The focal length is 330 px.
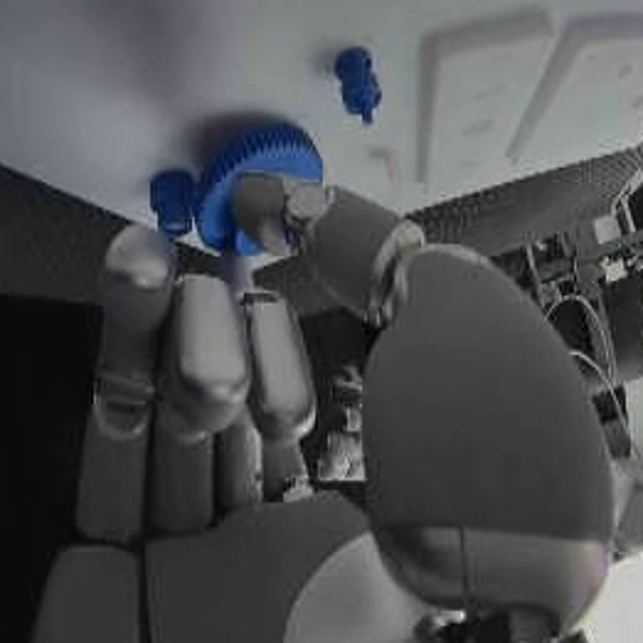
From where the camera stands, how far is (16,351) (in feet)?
0.737

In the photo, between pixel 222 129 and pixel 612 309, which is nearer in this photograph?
pixel 222 129

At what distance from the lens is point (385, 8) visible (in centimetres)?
8.5

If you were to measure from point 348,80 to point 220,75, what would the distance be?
1.71 inches

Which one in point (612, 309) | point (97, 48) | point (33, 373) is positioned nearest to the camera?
point (97, 48)

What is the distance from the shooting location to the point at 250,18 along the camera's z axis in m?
0.080

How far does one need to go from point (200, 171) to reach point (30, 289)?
192 millimetres

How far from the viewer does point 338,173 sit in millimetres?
180

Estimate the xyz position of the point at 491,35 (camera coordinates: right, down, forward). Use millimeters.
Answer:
(63, -83, 95)

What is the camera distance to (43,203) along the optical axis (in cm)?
12.5

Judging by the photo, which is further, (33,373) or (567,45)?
(33,373)

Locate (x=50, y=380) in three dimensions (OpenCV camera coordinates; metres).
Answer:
(-0.274, 0.051, 0.268)

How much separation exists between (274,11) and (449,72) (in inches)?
2.75

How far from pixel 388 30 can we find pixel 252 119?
0.059m

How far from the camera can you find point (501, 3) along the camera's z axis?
84 millimetres

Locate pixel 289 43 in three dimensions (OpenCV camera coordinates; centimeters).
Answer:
(-1.0, -7.2, 9.2)

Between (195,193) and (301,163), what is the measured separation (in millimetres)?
47

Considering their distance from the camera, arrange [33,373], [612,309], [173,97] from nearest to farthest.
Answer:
[173,97] → [33,373] → [612,309]

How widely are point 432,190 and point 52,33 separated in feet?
0.755

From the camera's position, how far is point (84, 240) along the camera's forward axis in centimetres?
17.2

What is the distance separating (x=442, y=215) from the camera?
299 mm

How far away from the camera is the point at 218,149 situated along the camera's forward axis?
0.131 m

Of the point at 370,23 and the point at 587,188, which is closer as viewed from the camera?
the point at 370,23
